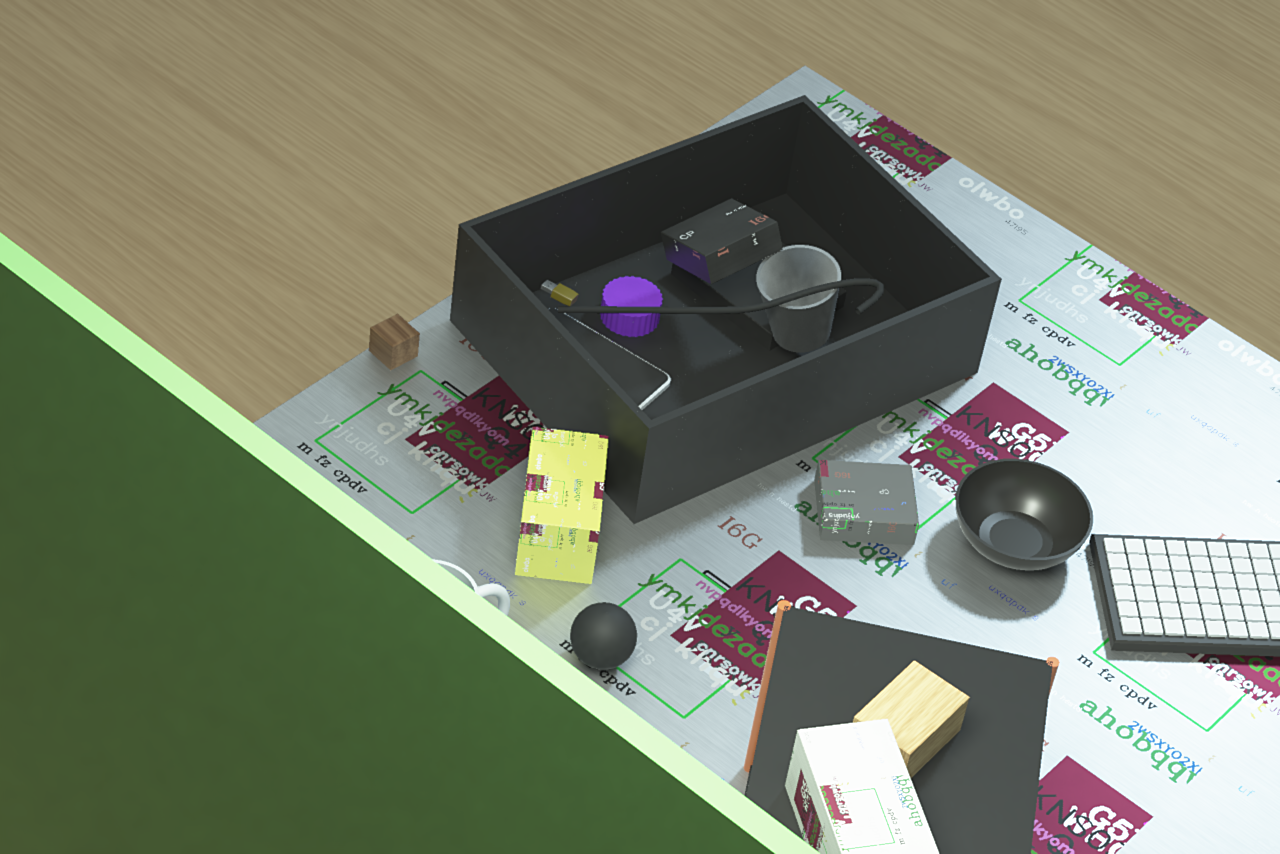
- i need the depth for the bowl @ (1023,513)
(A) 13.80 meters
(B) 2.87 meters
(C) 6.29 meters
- B
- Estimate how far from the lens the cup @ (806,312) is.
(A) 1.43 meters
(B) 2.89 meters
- B
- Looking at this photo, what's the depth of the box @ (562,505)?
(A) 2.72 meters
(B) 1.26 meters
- A
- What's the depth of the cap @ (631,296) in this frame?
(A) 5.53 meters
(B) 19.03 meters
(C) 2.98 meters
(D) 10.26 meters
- C
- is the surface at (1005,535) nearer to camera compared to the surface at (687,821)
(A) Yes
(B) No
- B
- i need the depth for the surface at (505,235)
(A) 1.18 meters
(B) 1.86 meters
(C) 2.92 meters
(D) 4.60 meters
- C
